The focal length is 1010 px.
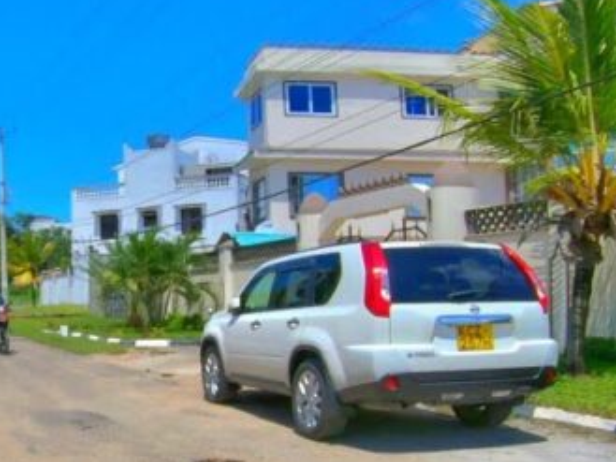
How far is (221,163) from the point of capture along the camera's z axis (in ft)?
175

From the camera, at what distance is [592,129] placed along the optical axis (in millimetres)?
13294

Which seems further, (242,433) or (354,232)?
(354,232)

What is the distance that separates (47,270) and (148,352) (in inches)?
1646

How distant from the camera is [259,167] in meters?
35.2

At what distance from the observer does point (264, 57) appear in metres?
34.3

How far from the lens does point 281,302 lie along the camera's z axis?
10229 mm

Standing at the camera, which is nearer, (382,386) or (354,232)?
(382,386)

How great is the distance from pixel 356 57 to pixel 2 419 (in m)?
27.5

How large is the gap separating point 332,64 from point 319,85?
0.82m

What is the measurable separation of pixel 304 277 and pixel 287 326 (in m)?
0.49

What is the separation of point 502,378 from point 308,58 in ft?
89.2

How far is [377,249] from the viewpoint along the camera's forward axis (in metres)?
8.70

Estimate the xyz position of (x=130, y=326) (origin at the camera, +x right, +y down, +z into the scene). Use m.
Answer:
(-5.17, 2.77, 29.06)

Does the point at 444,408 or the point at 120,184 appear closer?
the point at 444,408

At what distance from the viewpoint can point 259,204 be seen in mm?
36881

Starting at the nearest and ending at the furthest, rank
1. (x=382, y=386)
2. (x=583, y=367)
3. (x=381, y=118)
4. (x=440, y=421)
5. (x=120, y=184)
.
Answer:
(x=382, y=386)
(x=440, y=421)
(x=583, y=367)
(x=381, y=118)
(x=120, y=184)

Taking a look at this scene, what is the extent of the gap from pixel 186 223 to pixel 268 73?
50.6ft

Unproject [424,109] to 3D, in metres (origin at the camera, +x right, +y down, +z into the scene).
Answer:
(3.79, -4.12, 37.26)

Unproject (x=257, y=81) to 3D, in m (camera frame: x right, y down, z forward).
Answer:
(-1.82, -5.00, 35.00)

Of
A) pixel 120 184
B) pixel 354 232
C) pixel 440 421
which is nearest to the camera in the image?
pixel 440 421

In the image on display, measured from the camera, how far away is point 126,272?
2771 cm

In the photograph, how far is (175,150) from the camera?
50.7 m
